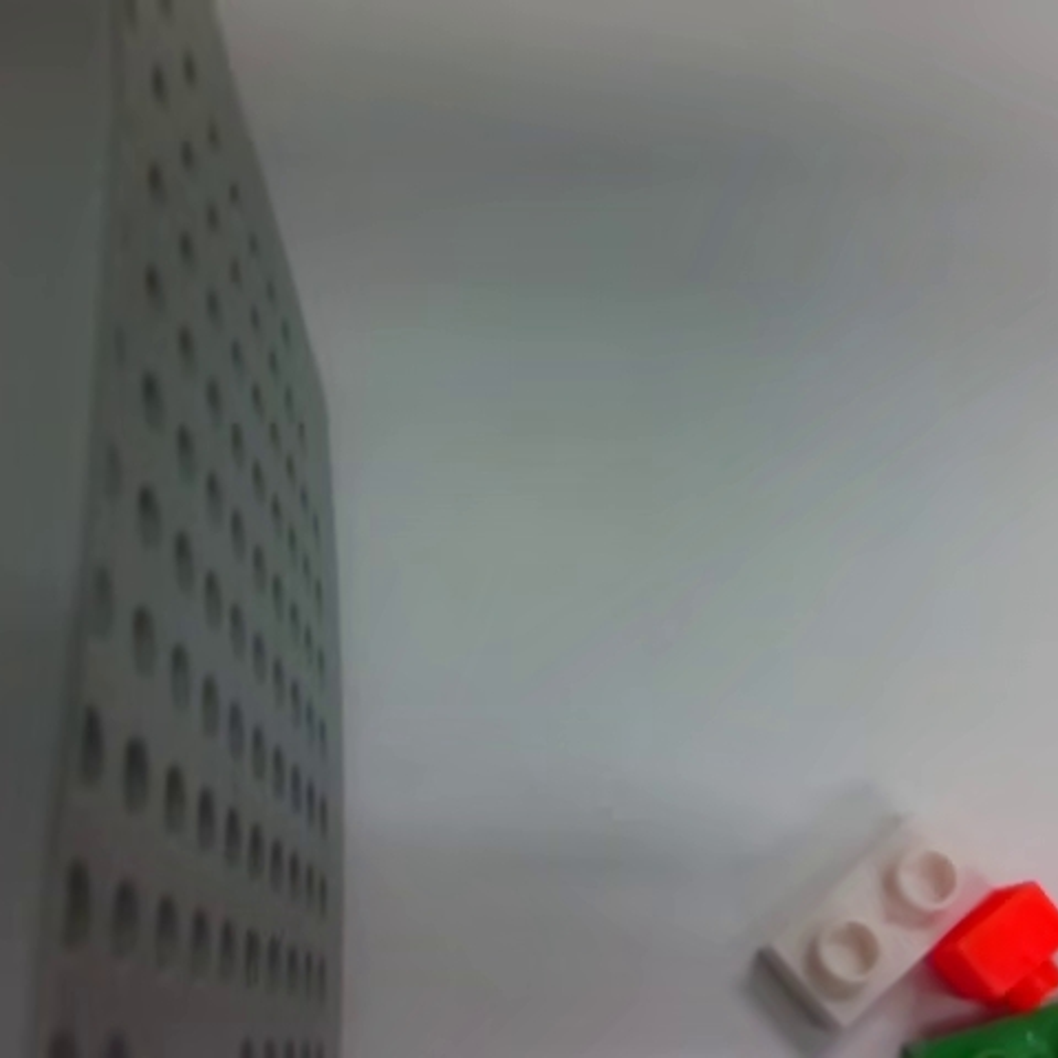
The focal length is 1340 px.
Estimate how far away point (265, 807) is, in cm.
14.0
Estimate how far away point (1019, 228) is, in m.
0.243
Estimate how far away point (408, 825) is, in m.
0.210
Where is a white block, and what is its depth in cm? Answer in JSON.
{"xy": [904, 893], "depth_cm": 19.1}
